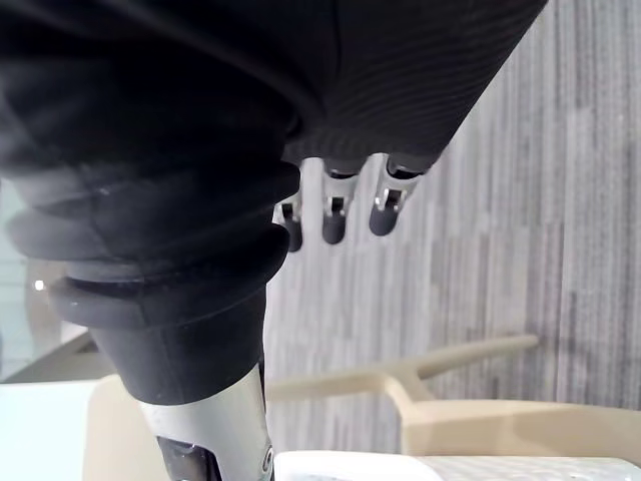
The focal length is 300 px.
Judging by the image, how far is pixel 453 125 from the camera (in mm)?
81

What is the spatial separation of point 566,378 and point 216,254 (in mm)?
670

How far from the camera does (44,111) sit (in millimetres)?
40

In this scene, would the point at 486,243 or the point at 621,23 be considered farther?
the point at 486,243

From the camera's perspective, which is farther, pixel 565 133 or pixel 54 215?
pixel 565 133

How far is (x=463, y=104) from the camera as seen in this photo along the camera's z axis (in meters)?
0.074

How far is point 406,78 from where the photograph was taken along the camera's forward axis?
0.060 m

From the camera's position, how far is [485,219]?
66.1 cm

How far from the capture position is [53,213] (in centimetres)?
4.7

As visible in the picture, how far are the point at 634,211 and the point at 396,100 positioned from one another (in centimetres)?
59.5

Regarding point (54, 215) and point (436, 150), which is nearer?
point (54, 215)

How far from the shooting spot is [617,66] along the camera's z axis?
45.9 cm

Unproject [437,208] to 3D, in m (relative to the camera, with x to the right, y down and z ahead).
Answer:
(0.325, -0.115, 0.792)

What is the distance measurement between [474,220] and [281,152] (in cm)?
72.4

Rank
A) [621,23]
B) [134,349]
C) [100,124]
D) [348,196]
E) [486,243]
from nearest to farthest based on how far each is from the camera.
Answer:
[100,124] → [134,349] → [348,196] → [621,23] → [486,243]

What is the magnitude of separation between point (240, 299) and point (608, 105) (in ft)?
2.225

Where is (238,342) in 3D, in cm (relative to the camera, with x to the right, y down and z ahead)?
(-1.9, 2.3, 7.8)

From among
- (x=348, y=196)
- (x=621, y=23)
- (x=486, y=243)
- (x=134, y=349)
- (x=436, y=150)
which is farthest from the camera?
(x=486, y=243)

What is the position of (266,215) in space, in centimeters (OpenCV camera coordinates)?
(-1.1, -0.8, 6.9)

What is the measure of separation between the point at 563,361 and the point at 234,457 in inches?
24.93

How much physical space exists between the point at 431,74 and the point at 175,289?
2.62 inches

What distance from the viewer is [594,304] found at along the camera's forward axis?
481mm

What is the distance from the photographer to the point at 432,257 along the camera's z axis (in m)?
0.801
